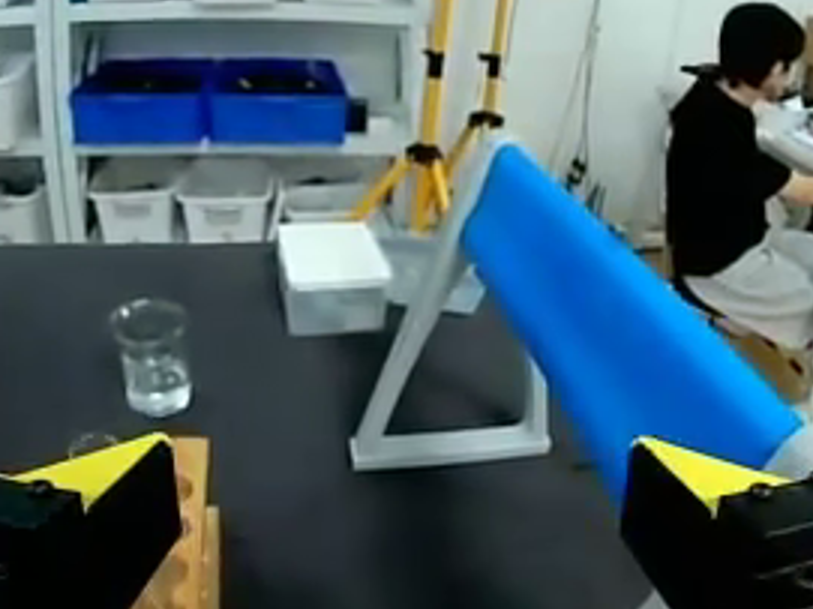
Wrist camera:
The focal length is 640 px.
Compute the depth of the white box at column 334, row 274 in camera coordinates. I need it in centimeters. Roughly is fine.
63cm, roughly.
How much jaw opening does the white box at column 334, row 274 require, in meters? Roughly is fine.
0.11m wide.
